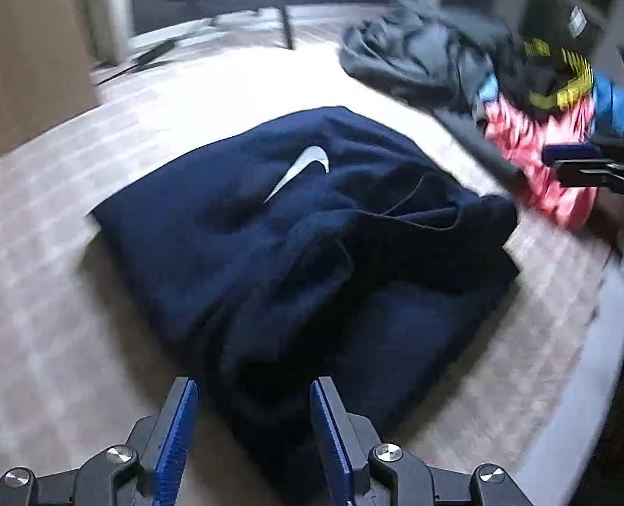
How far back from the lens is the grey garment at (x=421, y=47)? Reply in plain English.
About 17.9 inches from the camera.
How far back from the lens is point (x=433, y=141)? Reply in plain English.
About 17.4 inches from the camera.
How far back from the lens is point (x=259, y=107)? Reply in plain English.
About 16.3 inches from the camera.
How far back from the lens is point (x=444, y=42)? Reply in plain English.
About 17.2 inches from the camera.
